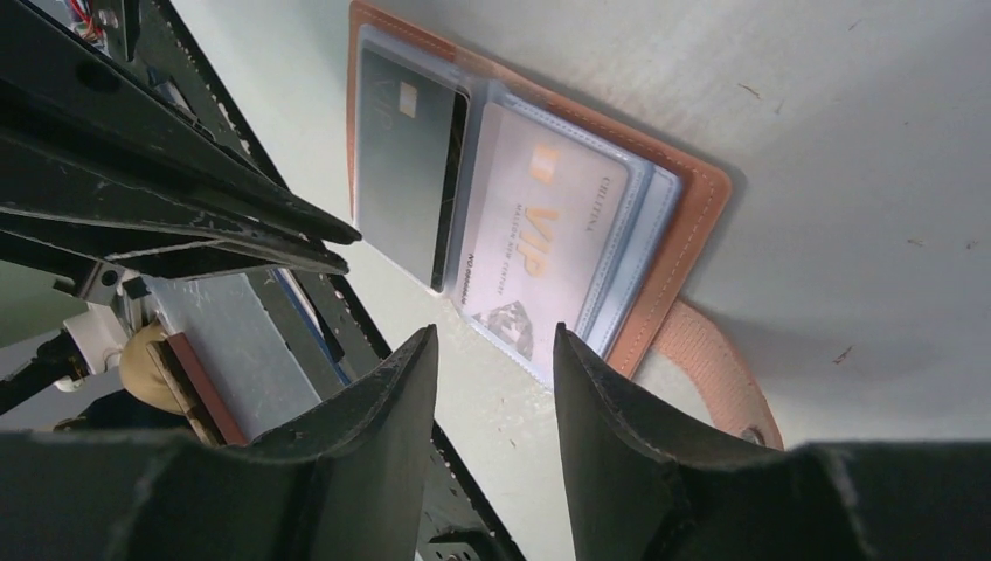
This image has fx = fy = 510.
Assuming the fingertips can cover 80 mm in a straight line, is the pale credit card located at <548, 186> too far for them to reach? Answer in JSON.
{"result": false}
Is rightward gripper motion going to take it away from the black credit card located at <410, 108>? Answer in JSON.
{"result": true}
